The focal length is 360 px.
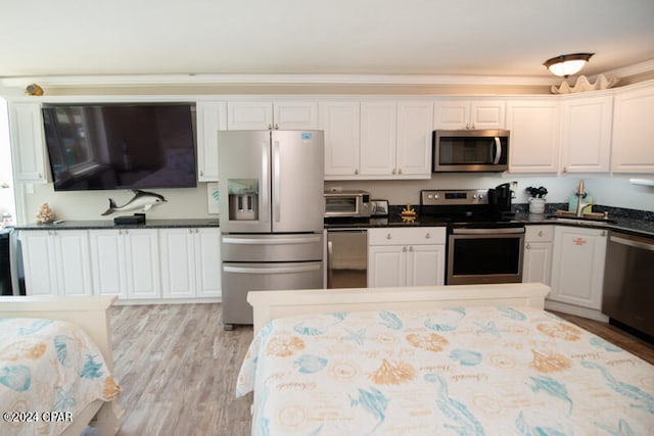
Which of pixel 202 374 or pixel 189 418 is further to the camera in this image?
pixel 202 374

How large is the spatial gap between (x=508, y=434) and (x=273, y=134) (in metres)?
2.82

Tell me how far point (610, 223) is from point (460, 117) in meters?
1.76

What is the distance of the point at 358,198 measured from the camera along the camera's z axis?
146 inches

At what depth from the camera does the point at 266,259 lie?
3.36 meters

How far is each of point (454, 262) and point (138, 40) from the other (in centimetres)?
346

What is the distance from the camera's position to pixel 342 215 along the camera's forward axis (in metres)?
3.70

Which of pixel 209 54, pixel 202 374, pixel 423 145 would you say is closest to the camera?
pixel 202 374

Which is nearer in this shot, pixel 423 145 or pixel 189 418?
pixel 189 418

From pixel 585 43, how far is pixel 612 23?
0.41m

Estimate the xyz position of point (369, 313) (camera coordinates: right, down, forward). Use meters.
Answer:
(0.20, 0.46, 1.73)

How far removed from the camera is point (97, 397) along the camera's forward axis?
173cm

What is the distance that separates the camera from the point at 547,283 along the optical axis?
379cm

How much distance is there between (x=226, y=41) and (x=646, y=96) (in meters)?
3.74

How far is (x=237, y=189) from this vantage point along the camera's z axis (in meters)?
3.33

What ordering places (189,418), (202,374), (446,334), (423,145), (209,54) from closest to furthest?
(446,334), (189,418), (202,374), (209,54), (423,145)

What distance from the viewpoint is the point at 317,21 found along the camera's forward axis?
104 inches

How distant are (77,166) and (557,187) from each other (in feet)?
17.7

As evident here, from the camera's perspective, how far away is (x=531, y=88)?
4250 millimetres

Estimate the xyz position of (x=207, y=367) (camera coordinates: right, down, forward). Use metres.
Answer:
(-0.88, 1.11, 2.70)

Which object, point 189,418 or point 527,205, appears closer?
point 189,418

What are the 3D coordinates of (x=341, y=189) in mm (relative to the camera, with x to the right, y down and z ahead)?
(170, -327, 4164)

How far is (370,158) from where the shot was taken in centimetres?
394
